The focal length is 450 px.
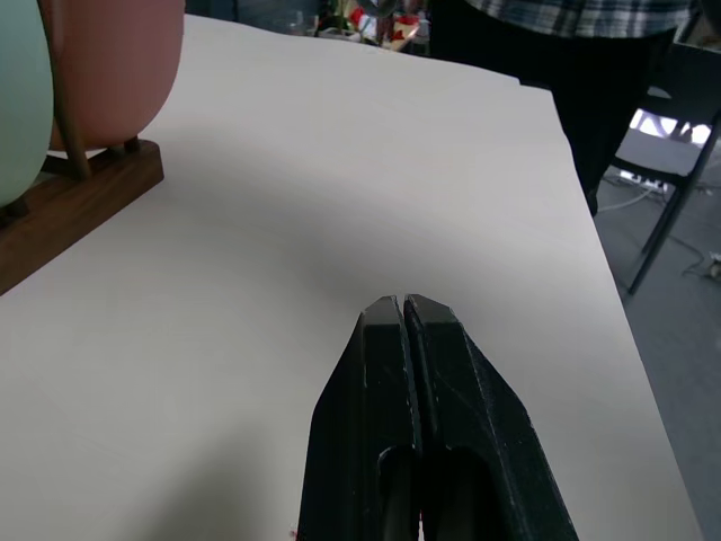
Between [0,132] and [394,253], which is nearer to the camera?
[0,132]

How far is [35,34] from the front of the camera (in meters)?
0.138

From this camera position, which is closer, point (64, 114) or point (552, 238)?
point (64, 114)

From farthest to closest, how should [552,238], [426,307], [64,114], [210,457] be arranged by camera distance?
[552,238], [64,114], [210,457], [426,307]

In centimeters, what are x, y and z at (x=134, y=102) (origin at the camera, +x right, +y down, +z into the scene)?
(-10.9, -8.3, 21.3)

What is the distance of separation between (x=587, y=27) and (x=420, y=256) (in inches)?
27.79

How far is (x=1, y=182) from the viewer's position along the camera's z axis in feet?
0.528

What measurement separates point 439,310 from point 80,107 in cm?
20.6

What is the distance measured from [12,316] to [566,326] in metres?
0.237

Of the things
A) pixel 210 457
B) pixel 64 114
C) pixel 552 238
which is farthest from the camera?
pixel 552 238

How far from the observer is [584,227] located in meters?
0.289

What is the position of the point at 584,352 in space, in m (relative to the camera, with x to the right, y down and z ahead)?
(0.100, 0.036, 0.199)

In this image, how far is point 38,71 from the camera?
143 mm

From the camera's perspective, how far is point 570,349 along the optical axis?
0.198 meters

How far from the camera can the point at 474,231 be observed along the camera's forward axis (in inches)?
10.37

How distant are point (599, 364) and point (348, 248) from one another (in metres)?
0.129

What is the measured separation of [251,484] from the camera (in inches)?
5.16

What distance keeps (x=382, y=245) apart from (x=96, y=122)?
0.154 meters

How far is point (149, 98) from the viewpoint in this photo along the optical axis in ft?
0.707

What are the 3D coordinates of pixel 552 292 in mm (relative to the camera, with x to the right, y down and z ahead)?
(99, 10, 229)

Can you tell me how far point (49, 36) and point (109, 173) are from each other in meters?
0.067

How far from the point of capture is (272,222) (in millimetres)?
242
